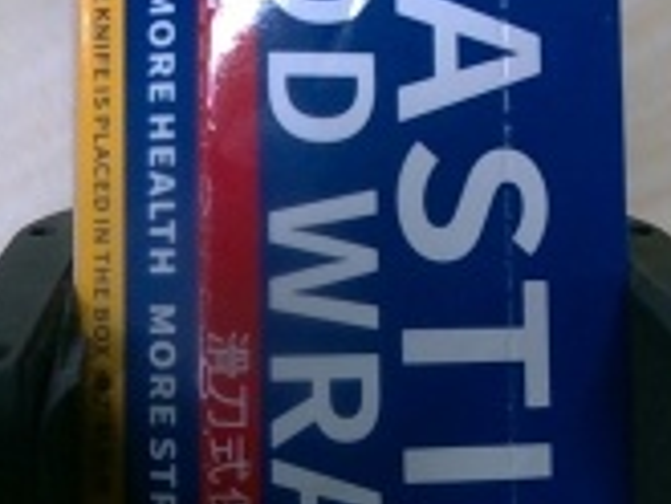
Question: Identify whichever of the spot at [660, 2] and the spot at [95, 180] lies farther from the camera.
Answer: The spot at [660, 2]

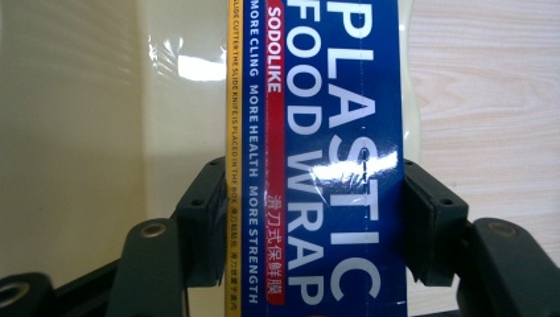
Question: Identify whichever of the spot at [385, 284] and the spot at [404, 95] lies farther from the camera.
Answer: The spot at [404, 95]

